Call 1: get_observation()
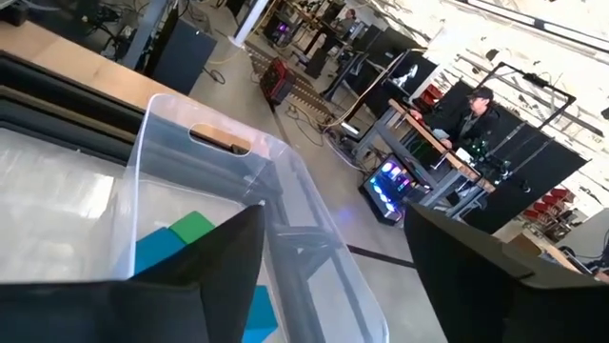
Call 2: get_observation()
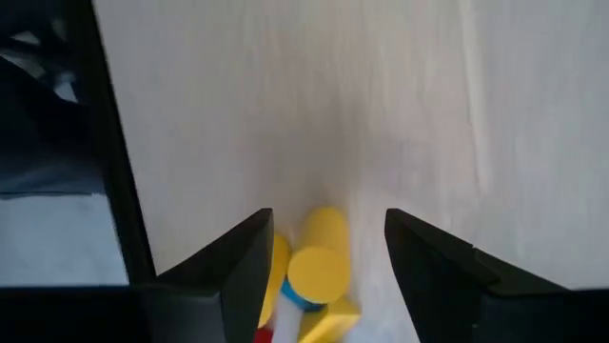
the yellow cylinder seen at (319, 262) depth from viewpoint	0.15 m.
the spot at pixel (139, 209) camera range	0.23 m.
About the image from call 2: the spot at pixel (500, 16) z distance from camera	0.17 m.
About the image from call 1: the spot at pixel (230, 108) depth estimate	2.63 m.
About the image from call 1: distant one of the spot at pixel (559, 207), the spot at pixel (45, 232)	The spot at pixel (559, 207).
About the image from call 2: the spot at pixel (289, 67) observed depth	0.20 m.
